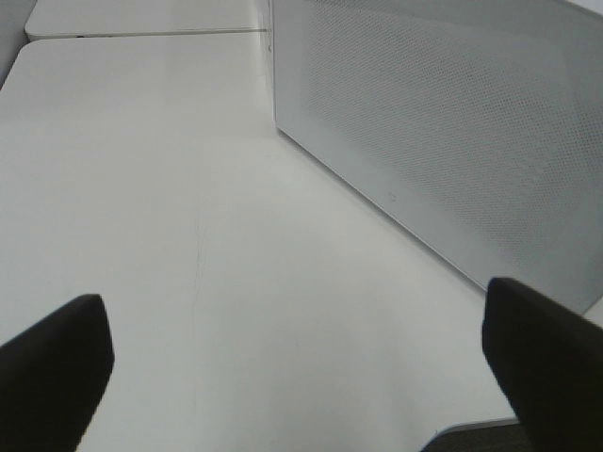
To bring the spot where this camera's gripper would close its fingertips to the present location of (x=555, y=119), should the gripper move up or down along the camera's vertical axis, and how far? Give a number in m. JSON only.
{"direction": "up", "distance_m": 0.083}

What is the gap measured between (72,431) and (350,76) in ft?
1.166

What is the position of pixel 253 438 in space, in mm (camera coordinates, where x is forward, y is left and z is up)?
(338, 33, -168)

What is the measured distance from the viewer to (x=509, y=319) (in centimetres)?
10.9

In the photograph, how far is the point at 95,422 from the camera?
343 millimetres

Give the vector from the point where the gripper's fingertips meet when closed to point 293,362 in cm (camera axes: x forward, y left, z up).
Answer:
(25.4, 0.5, -9.4)

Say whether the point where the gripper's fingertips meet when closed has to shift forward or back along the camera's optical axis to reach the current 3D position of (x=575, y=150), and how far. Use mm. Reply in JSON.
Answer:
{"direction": "forward", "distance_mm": 159}

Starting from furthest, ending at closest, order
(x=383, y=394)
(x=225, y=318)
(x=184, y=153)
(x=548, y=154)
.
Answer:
(x=184, y=153)
(x=225, y=318)
(x=383, y=394)
(x=548, y=154)

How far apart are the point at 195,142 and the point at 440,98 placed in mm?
304

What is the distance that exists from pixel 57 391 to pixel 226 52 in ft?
2.079

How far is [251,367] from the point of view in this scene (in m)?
0.371

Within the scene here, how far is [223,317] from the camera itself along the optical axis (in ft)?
1.311

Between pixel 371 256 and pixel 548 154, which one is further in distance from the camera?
pixel 371 256

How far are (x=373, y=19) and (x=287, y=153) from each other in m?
0.212

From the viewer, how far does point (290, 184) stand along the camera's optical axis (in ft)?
1.654

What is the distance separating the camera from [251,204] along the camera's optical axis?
484 mm

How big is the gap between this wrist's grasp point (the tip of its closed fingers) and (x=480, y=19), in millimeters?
247

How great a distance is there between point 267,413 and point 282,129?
31.4cm

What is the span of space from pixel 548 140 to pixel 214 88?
43.4 centimetres

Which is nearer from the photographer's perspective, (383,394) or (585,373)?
(585,373)

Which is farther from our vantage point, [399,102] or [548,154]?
[399,102]

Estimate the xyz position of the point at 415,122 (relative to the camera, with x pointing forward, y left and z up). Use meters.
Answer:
(0.372, -0.092, 0.066)

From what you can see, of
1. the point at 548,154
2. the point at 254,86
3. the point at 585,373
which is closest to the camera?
the point at 585,373

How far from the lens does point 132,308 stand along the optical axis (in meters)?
0.404

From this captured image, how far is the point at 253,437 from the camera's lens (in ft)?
1.108

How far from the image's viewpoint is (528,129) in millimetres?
298

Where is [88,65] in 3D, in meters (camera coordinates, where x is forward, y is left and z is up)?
(0.646, 0.291, 0.193)
